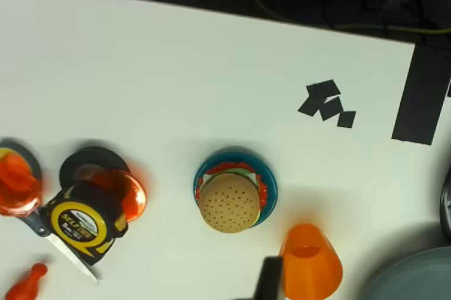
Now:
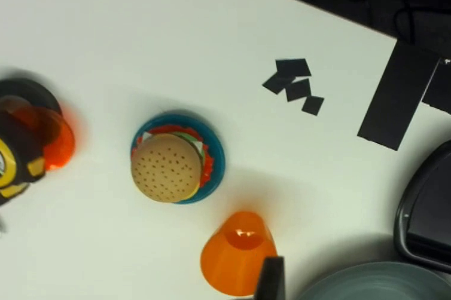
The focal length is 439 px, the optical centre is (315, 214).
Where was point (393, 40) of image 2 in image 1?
[411, 46]
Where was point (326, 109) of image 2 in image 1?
[358, 120]
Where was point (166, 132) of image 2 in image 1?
[223, 171]
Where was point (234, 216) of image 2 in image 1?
[293, 231]
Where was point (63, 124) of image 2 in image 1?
[132, 180]
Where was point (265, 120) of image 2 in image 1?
[306, 141]
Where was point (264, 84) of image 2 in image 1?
[299, 109]
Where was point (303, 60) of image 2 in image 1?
[331, 81]
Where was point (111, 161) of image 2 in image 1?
[178, 202]
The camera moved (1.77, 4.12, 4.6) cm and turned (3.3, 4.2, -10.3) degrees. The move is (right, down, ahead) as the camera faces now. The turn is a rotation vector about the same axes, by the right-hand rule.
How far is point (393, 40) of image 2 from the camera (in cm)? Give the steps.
Match in image 1: (411, 46)
Lens distortion: small
Without the rotation = (411, 46) rotated by (-3.3, -4.2, 10.3) degrees = (402, 93)
Shift in y = 93 - 40 = 53 px
Pixels from centre = 93 - 214 = -121 px
Depth = (focal length * move down - pixels from centre * move ahead) / shift = (439 * 4.12 - (-121) * 4.6) / 53 = (1808.68 - (-556.6)) / 53 = 2365.28 / 53 = 44.6 cm
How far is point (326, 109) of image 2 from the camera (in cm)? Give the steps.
Match in image 1: (358, 120)
Lens distortion: small
Without the rotation = (358, 120) rotated by (-3.3, -4.2, 10.3) degrees = (339, 153)
Shift in y = 153 - 109 = 44 px
Pixels from centre = 153 - 214 = -61 px
Depth = (focal length * move down - pixels from centre * move ahead) / shift = (439 * 4.12 - (-61) * 4.6) / 44 = (1808.68 - (-280.6)) / 44 = 2089.28 / 44 = 47.5 cm
